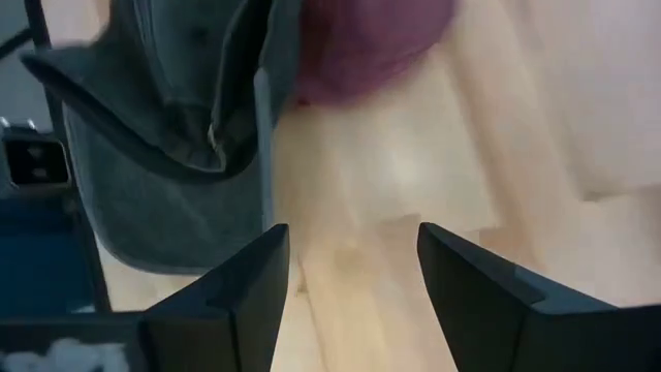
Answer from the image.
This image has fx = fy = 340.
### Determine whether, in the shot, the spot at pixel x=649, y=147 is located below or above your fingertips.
In the shot, the spot at pixel x=649, y=147 is above the fingertips.

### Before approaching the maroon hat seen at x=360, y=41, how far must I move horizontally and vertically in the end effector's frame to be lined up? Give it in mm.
To center the maroon hat seen at x=360, y=41 on the tool axis, the gripper moves 8 millimetres right and 68 millimetres up.

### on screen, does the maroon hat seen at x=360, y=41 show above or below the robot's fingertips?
The maroon hat seen at x=360, y=41 appears above the robot's fingertips in the photo.

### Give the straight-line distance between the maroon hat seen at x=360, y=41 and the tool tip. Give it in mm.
Measured at the fingertips, my distance to the maroon hat seen at x=360, y=41 is 150 millimetres.

